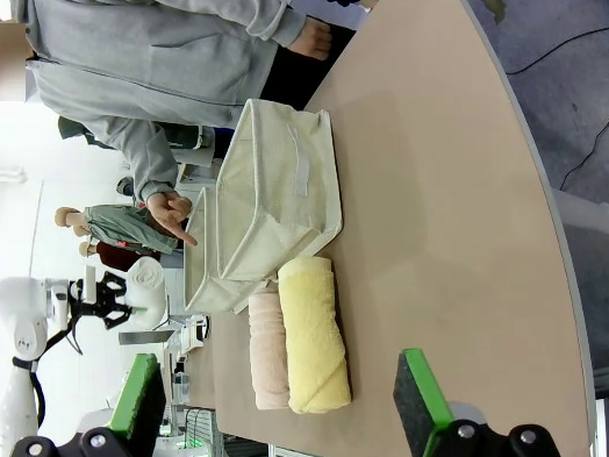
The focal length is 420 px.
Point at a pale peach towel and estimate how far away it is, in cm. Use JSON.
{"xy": [269, 369], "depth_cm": 68.3}
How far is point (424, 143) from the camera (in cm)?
43.8
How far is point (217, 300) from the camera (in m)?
0.972
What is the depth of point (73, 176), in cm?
522.7
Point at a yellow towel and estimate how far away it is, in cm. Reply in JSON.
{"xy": [315, 349], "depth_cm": 53.8}
